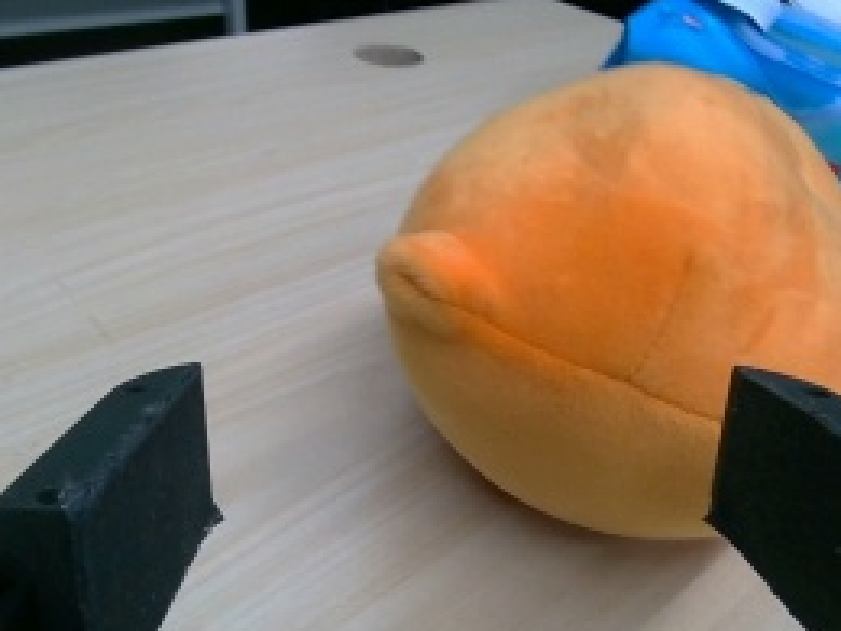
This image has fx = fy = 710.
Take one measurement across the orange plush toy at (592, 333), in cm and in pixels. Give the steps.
Physical size ≈ 11.1 cm
Opposite edges: (450, 443), (820, 159)
Size in the image = √((820 − 450)² + (443 − 159)²) = 466 px
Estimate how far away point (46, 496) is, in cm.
6.5
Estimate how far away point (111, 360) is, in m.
0.235
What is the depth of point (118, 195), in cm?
31.8
